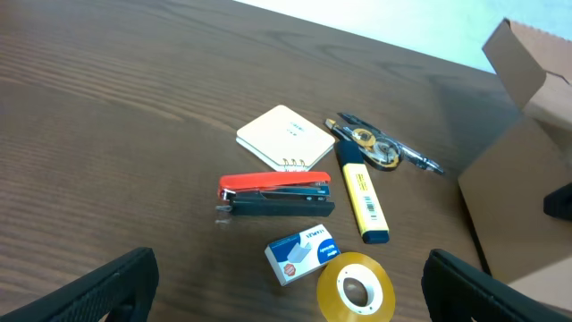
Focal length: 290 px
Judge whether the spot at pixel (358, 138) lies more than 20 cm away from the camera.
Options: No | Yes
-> Yes
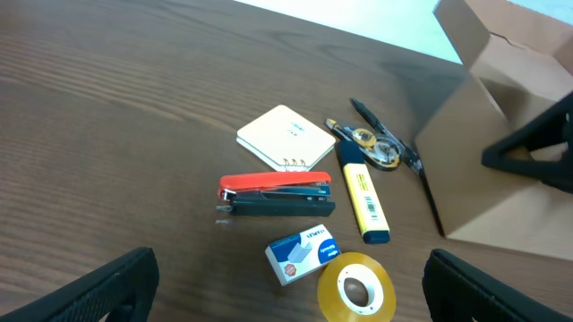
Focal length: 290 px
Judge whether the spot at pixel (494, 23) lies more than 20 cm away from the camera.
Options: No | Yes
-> Yes
